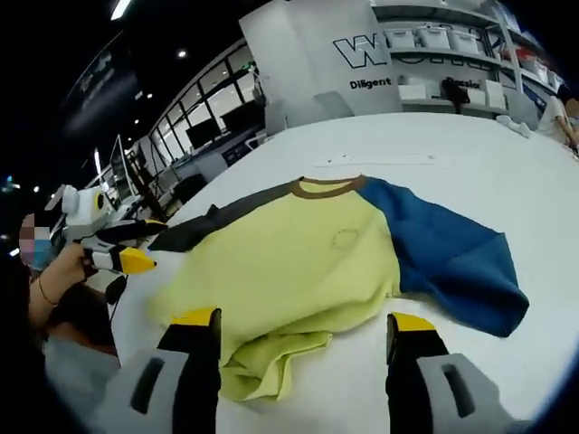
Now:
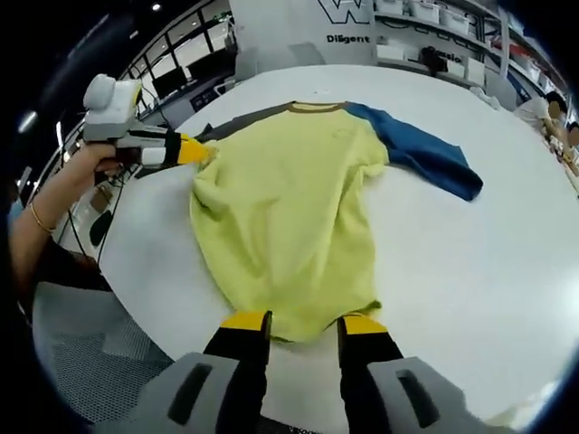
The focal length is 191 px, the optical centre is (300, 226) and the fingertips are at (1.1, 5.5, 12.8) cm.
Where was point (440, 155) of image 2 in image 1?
[475, 275]
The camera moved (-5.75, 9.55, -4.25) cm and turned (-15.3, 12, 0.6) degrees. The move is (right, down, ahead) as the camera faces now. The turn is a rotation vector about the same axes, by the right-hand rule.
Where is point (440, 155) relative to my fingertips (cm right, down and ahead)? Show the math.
In image 1: (475, 275)
Lens distortion: too large to triangulate
Depth by eye ≈ 18.3 cm
Right of the camera ≈ 17.8 cm
Down from the camera ≈ -9.0 cm
From the fingertips = (right, down, depth) - fingertips = (17.8, -9.0, 18.3) - (1.1, 5.5, 12.8) = (16.7, -14.5, 5.5) cm
Between the fingers? no
